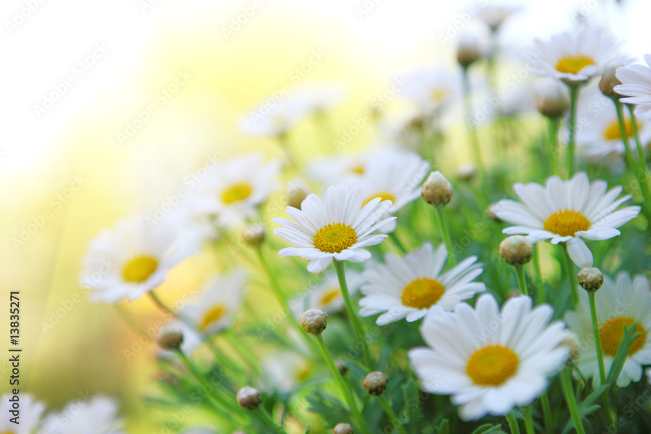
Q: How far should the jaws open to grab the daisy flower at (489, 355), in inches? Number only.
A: 1.4
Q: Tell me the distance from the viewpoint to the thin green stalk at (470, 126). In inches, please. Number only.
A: 10.2
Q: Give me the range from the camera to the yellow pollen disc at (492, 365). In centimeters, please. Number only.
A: 14.8
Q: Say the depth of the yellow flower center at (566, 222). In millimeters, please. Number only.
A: 175
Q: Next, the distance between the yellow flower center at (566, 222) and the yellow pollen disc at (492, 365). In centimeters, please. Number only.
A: 5.1
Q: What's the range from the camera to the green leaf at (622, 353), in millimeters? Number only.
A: 162
